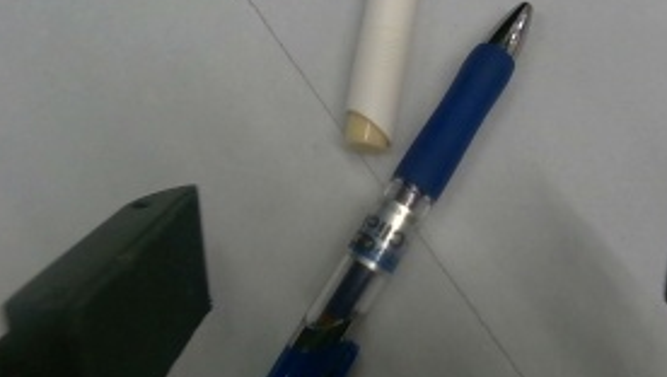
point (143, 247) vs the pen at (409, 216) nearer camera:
point (143, 247)
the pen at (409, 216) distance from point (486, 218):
2.0 centimeters
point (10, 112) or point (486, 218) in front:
point (486, 218)
